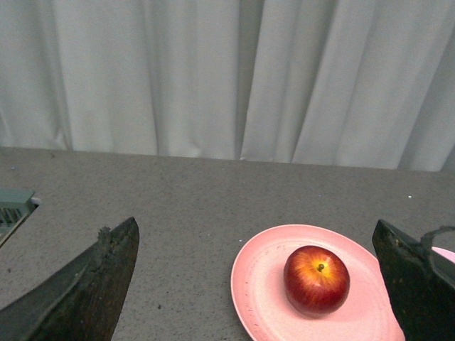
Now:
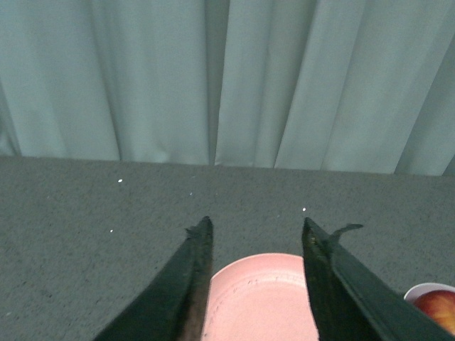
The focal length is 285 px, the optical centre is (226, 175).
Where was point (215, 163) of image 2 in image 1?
[241, 158]
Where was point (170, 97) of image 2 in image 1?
[205, 100]
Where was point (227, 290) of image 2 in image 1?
[261, 251]
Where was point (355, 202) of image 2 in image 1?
[363, 190]
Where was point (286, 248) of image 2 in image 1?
[307, 223]
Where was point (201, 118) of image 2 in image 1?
[231, 119]
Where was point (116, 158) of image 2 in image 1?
[155, 153]
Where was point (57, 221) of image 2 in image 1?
[114, 201]
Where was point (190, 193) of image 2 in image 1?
[222, 181]
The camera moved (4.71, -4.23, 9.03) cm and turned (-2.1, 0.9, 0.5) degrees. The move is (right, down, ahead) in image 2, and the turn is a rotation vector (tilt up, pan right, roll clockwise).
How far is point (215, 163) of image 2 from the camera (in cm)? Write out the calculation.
In image 1: (241, 158)
Lens distortion: small
With the camera's turn undone = (241, 158) rotated by (2.1, -0.9, -0.5) degrees = (236, 147)
Shift in x = 236 − 215 = 21 px
Pixels from centre = 236 − 226 = 10 px
Depth = (focal length × move right − pixels from centre × move ahead) ÷ shift = (285 × 4.71 − 10 × 9.03) ÷ 21 = (1342.35 − 90.3) ÷ 21 = 1252.05 ÷ 21 = 59.6 cm
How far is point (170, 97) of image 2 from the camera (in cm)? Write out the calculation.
In image 1: (205, 100)
Lens distortion: small
With the camera's turn undone = (205, 100) rotated by (2.1, -0.9, -0.5) degrees = (200, 89)
Shift in x = 200 − 170 = 30 px
Pixels from centre = 200 − 226 = -26 px
Depth = (focal length × move right − pixels from centre × move ahead) ÷ shift = (285 × 4.71 − (-26) × 9.03) ÷ 30 = (1342.35 − (-234.78)) ÷ 30 = 1577.13 ÷ 30 = 52.6 cm
